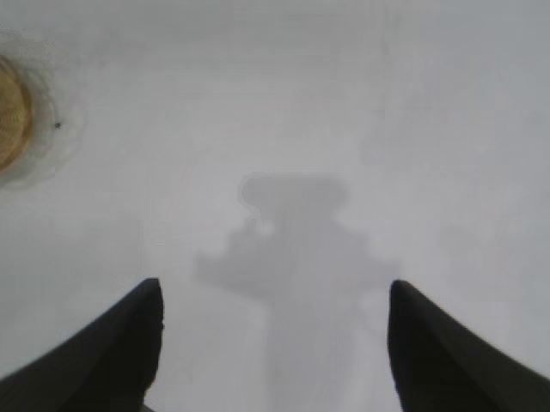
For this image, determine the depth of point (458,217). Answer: Around 15.0 inches.
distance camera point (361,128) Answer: Around 15.2 inches.
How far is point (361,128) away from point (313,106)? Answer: Around 1.8 inches.
